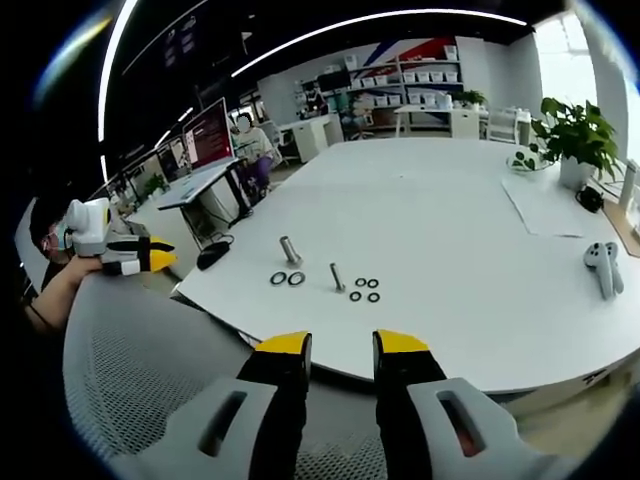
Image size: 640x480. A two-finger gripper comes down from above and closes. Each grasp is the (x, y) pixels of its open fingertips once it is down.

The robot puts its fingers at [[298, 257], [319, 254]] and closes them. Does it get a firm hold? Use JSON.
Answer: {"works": false, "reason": "misses"}

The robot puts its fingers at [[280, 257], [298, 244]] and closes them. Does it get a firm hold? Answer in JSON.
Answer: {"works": true}

